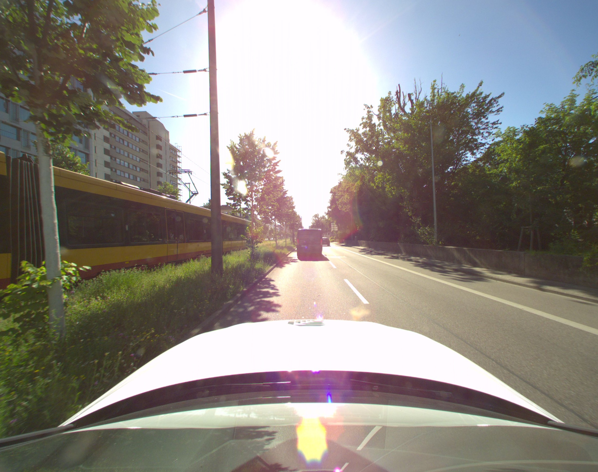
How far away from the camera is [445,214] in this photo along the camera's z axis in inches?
652

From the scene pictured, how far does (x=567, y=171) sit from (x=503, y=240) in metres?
37.4

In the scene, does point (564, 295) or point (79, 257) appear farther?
point (79, 257)

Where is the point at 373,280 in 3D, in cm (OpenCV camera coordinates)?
(240, 155, 767)

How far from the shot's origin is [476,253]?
971cm

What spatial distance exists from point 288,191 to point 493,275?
18049mm

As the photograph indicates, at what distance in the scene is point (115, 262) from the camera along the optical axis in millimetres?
7247

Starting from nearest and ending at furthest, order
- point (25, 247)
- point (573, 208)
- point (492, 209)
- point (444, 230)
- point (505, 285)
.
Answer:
point (25, 247) < point (505, 285) < point (573, 208) < point (492, 209) < point (444, 230)

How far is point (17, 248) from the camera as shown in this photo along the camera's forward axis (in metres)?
4.84

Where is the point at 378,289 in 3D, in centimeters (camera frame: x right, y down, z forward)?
(217, 155, 646)

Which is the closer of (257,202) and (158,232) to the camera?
(158,232)

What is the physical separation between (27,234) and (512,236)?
690 inches

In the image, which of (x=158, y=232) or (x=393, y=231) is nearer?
(x=158, y=232)

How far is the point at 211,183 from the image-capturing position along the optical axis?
25.5 ft

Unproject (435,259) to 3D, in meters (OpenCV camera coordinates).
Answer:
(7.54, 1.41, 12.76)

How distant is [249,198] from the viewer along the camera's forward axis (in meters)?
12.7

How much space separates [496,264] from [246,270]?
9.85 metres

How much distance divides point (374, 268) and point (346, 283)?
3.75 meters

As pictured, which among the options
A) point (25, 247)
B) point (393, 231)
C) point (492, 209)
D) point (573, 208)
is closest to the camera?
point (25, 247)

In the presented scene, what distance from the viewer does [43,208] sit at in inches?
111

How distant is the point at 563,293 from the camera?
5.59 metres

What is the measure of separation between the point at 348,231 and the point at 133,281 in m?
48.3

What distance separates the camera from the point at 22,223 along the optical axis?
16.1 ft
